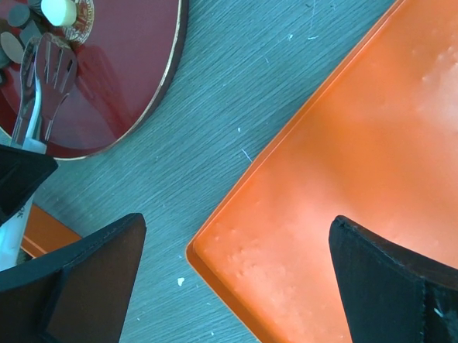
> In the picture, is moving to the orange box @ (x=424, y=149) from the centre a move away from or towards the right edge?
Towards.
> Where should a robot be, right or left of the plate @ (x=125, y=36), to pull it away from the side edge of the picture it's nearest?
Right.
